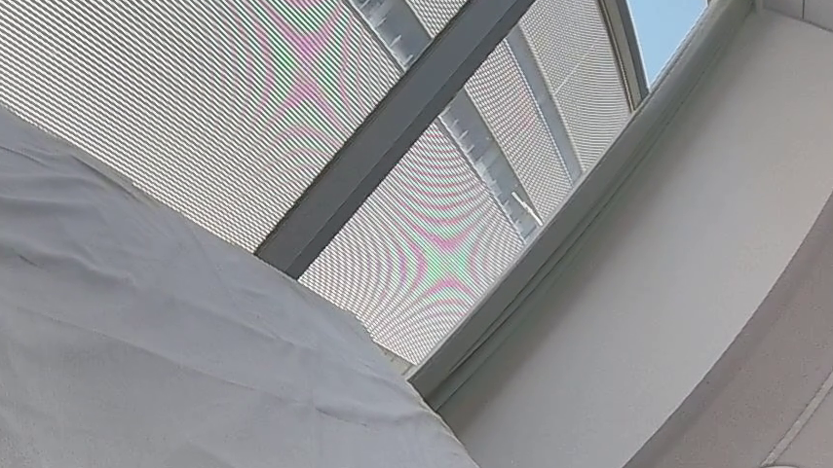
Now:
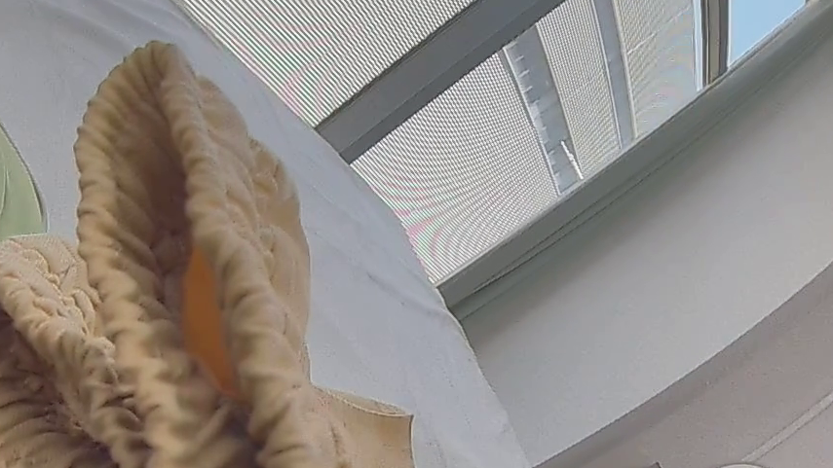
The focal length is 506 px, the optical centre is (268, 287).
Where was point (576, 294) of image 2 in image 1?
[563, 341]
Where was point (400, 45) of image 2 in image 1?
[333, 141]
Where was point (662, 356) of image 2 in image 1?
[663, 382]
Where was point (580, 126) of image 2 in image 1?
[528, 172]
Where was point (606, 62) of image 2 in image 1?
[540, 108]
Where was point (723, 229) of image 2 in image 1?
[694, 239]
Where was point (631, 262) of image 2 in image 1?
[611, 295]
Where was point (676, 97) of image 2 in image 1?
[611, 125]
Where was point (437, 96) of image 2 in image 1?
[379, 184]
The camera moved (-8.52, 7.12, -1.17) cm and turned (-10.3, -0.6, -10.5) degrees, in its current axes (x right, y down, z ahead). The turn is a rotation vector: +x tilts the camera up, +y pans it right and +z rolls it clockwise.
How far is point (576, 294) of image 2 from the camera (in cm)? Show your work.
Same point in image 1: (563, 341)
Lens distortion: too large to triangulate
Depth by eye ≈ 196.0 cm
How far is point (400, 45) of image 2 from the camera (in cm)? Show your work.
Same point in image 1: (333, 141)
Lens distortion: too large to triangulate
Depth by eye ≈ 143.5 cm
